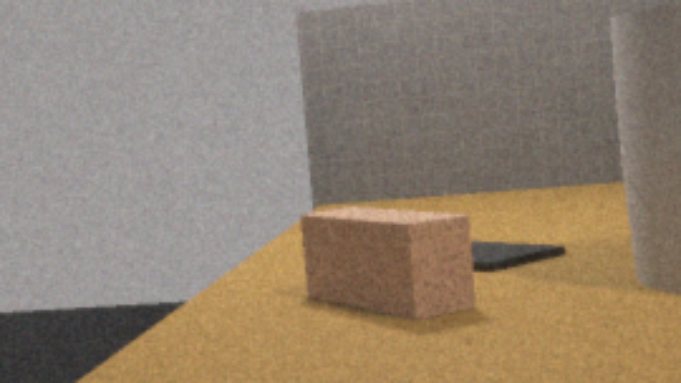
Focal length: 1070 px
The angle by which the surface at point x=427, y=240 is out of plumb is 0 degrees.
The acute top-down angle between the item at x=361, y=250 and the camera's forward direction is 30 degrees.
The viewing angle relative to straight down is 86 degrees.
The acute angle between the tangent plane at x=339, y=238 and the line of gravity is 0 degrees.
